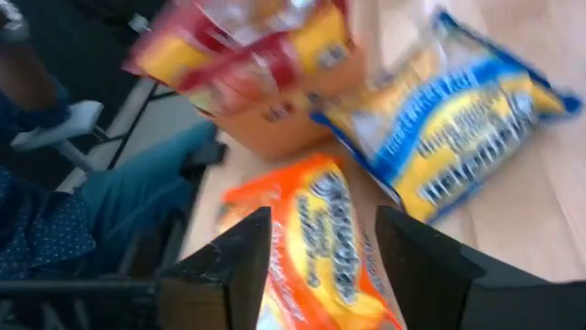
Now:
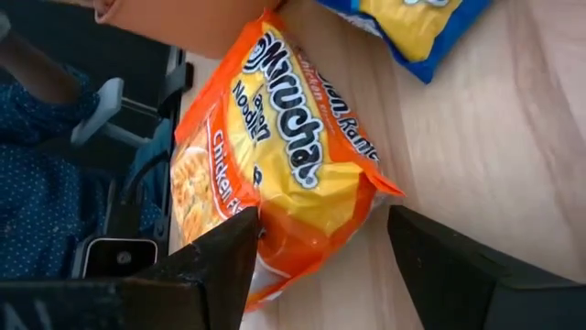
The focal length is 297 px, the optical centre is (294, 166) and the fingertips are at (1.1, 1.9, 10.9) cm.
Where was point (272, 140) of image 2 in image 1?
[330, 260]
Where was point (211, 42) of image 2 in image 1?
[266, 148]
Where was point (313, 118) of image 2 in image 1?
[356, 255]
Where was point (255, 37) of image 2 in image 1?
[321, 168]
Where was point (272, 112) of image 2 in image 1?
[333, 239]
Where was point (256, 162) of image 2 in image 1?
[317, 272]
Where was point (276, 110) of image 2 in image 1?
[335, 239]
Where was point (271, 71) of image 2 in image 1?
[336, 207]
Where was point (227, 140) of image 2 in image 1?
[285, 235]
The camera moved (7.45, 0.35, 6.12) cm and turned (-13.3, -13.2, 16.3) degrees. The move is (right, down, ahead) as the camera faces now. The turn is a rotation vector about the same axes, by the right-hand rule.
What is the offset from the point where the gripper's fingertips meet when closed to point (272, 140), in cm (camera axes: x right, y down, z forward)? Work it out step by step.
Same point in image 1: (330, 260)
Lens distortion: small
Corrected for the turn = (330, 260) rotated by (13.3, 13.2, -16.3) degrees = (415, 168)
Shift in x = 415 - 272 = 143 px
Pixels from centre = 415 - 294 = 121 px
Depth = (focal length * move right - pixels from centre * move ahead) / shift = (297 * 7.45 - 121 * 6.12) / 143 = (2212.65 - 740.52) / 143 = 1472.13 / 143 = 10.3 cm
Right of the camera = (x - centre x) * depth / focal length = (272 - 294) * 10.3 / 297 = -0.8 cm
Down from the camera = (y - centre y) * depth / focal length = (140 - 166) * 10.3 / 297 = -0.9 cm
From the fingertips = (right, down, depth) - fingertips = (-0.8, -0.9, 10.3) - (1.1, 1.9, 10.9) = (-1.9, -2.8, -0.6) cm
Would the fingertips close on that exact spot? no
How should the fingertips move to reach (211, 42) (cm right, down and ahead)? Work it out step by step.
Same point in image 1: (266, 148)
Lens distortion: small
Corrected for the turn = (266, 148) rotated by (13.3, 13.2, -16.3) degrees = (320, 76)
Shift in x = 320 - 211 = 109 px
Pixels from centre = 320 - 294 = 26 px
Depth = (focal length * move right - pixels from centre * move ahead) / shift = (297 * 7.45 - 26 * 6.12) / 109 = (2212.65 - 159.12) / 109 = 2053.53 / 109 = 18.8 cm
Right of the camera = (x - centre x) * depth / focal length = (211 - 294) * 18.8 / 297 = -5.3 cm
Down from the camera = (y - centre y) * depth / focal length = (42 - 166) * 18.8 / 297 = -7.8 cm
From the fingertips = (right, down, depth) - fingertips = (-5.3, -7.8, 18.8) - (1.1, 1.9, 10.9) = (-6.4, -9.7, 7.9) cm
Would the fingertips close on that exact spot? no
